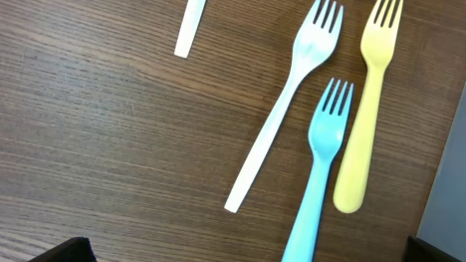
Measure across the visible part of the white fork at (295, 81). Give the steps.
True size ≈ 16.6 cm
Edge pixels: (231, 210), (335, 2)
Size in the image = √((335 − 231)² + (210 − 2)²) = 233 px
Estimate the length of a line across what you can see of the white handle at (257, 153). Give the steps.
True size ≈ 10.2 cm
Edge pixels: (229, 210), (294, 79)
Size in the image = √((294 − 229)² + (210 − 79)²) = 146 px
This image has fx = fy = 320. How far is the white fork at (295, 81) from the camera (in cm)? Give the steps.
Depth = focal length × true size ÷ size in the image = 320 × 16.6 ÷ 233 = 22.8 cm
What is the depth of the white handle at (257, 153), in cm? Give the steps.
Depth = focal length × true size ÷ size in the image = 320 × 10.2 ÷ 146 = 22.4 cm
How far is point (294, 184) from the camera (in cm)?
22.9
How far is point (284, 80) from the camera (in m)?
0.230
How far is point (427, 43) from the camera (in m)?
0.244
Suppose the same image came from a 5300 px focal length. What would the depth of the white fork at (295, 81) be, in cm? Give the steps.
Depth = focal length × true size ÷ size in the image = 5300 × 16.6 ÷ 233 = 377.6 cm
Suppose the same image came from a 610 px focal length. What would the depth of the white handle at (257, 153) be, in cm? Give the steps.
Depth = focal length × true size ÷ size in the image = 610 × 10.2 ÷ 146 = 42.6 cm
